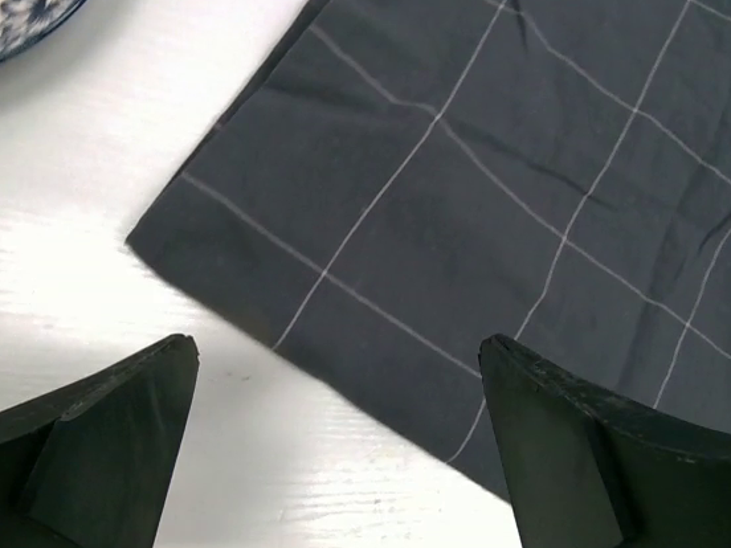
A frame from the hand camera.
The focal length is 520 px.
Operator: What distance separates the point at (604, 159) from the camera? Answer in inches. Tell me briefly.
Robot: Around 11.6 in.
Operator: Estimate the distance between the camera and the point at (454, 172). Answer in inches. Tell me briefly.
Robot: About 10.4 in.
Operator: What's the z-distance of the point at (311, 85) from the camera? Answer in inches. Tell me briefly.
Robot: About 9.6 in.
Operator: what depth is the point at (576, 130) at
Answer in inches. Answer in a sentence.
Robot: The depth is 11.5 in.
